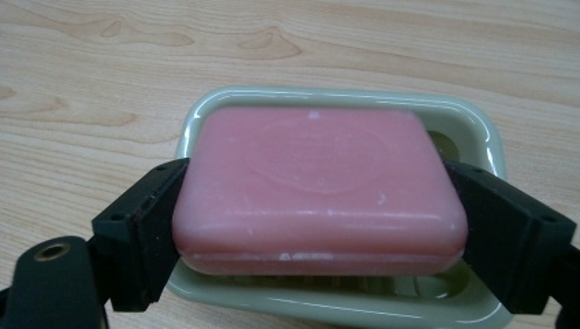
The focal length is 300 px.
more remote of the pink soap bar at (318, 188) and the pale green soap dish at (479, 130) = pale green soap dish
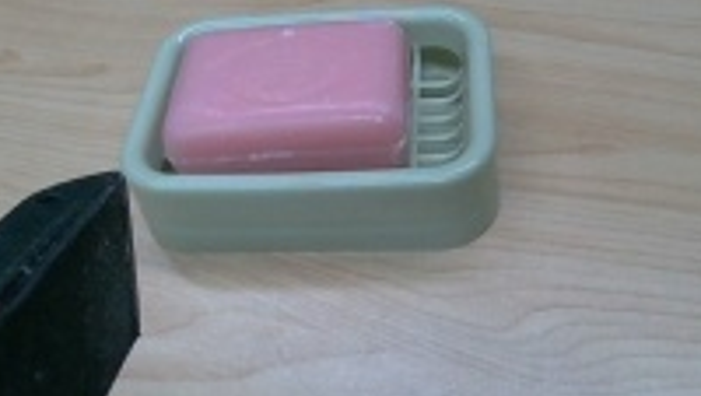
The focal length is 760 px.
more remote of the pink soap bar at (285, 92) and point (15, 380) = pink soap bar at (285, 92)
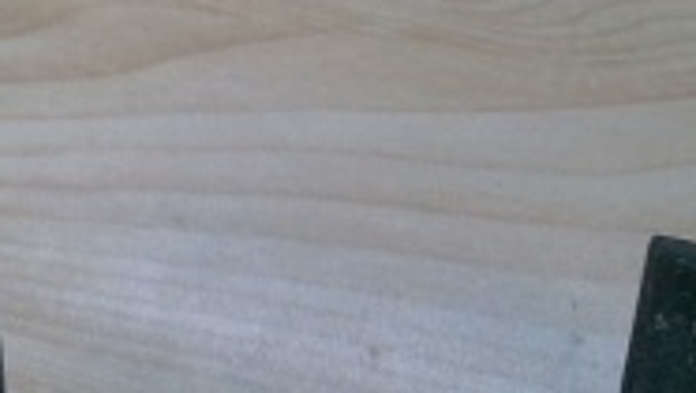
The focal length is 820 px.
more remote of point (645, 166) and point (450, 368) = point (645, 166)
